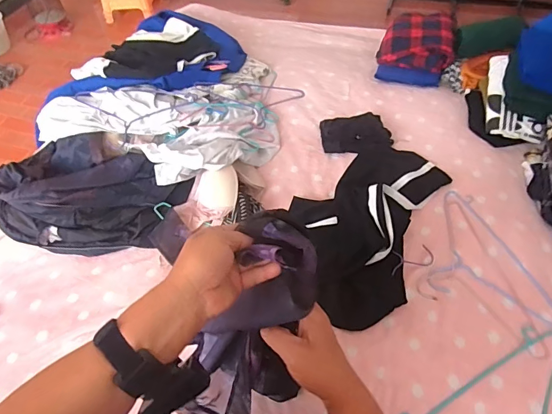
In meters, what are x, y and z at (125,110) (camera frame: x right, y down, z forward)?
(-0.435, -0.279, 1.131)

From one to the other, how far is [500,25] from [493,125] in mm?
356

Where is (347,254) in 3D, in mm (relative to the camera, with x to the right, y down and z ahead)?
(162, 109, 924)

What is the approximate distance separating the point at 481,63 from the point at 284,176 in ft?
2.498

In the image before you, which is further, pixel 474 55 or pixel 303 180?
pixel 474 55

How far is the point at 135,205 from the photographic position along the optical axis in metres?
1.035

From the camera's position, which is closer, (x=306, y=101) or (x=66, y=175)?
(x=66, y=175)

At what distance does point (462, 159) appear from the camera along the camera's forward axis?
1142 millimetres

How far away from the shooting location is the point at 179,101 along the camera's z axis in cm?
118.6

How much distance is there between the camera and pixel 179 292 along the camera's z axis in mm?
348

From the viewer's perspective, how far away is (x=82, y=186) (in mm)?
1022

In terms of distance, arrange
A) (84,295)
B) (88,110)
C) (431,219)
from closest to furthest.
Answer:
(84,295), (431,219), (88,110)

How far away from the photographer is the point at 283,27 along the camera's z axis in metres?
1.778

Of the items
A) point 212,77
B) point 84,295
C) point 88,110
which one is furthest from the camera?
point 212,77

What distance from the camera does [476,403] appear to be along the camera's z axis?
2.512 ft

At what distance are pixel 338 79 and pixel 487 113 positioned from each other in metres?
0.501

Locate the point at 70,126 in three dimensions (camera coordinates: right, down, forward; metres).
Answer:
(-0.619, -0.241, 1.166)

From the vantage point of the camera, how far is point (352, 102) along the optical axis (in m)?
1.360

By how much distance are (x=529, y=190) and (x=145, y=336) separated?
1113 millimetres

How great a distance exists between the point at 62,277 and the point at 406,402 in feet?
2.683

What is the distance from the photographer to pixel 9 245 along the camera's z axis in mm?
1053

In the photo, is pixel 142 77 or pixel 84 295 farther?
pixel 142 77

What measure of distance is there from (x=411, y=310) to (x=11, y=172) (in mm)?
1046
